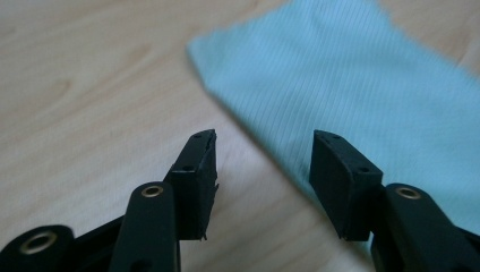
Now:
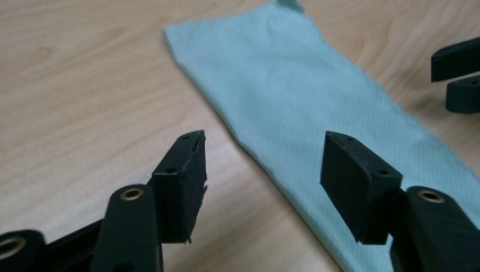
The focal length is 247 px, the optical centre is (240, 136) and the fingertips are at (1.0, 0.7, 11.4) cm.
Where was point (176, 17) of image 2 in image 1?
[209, 24]
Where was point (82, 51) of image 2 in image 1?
[102, 81]
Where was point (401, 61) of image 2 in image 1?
out of view
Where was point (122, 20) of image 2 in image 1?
[147, 36]
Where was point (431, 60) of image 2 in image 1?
out of view
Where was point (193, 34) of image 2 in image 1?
[223, 46]
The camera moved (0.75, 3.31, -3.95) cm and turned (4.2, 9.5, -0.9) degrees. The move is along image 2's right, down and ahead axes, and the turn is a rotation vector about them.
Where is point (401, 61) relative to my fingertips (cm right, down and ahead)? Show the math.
Same point in image 1: out of view, so can't triangulate
Depth by eye ≈ 21.9 cm
Right of the camera ≈ 14.5 cm
Down from the camera ≈ -6.7 cm
Offset = (right, down, depth) - fingertips = (14.5, -6.7, 21.9) - (1.0, 0.7, 11.4) = (13.5, -7.4, 10.5) cm
If I closed now, would that point be between the fingertips? no
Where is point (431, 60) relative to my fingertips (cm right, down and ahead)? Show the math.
Same point in image 1: out of view, so can't triangulate
Depth by eye ≈ 17.3 cm
Right of the camera ≈ 13.6 cm
Down from the camera ≈ -5.4 cm
Offset = (right, down, depth) - fingertips = (13.6, -5.4, 17.3) - (1.0, 0.7, 11.4) = (12.6, -6.1, 5.9) cm
If I closed now, would that point be between the fingertips? no
